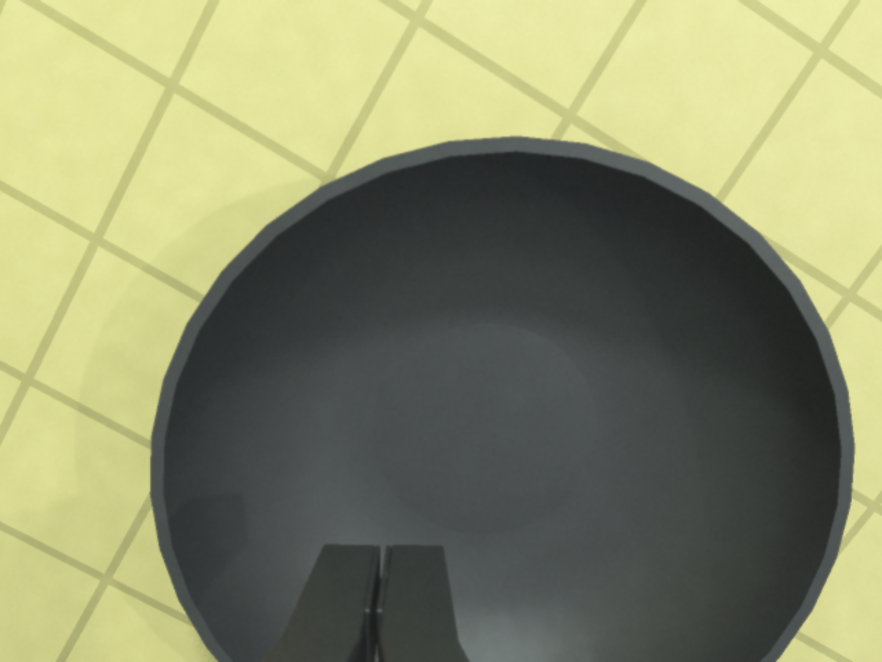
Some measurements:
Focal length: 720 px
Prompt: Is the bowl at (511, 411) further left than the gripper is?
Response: No

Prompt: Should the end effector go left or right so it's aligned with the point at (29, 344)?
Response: left

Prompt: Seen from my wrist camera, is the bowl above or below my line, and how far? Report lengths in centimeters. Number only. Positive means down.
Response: -0.3

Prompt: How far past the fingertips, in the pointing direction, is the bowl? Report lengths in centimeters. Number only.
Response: 7.9

